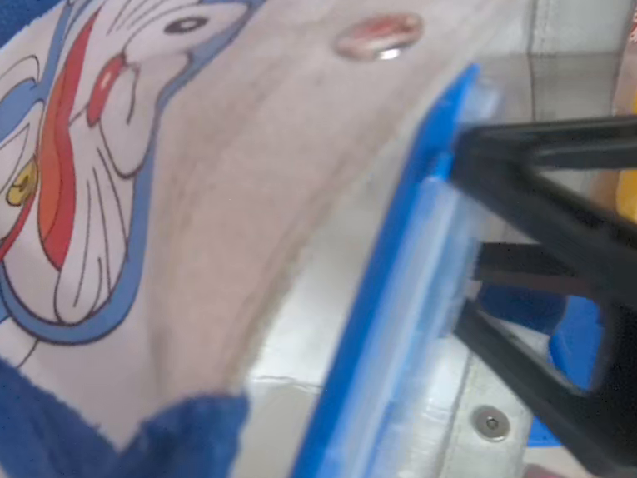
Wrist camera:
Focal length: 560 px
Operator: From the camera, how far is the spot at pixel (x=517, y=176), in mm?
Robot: 149mm
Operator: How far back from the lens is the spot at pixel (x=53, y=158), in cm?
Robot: 14.5cm
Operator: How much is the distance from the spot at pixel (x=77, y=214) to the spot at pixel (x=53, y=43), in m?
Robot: 0.062m
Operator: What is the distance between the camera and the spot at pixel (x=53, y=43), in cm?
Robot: 16.3cm
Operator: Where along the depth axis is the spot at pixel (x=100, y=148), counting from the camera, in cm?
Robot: 14.0cm
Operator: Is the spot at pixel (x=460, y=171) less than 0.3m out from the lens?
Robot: yes
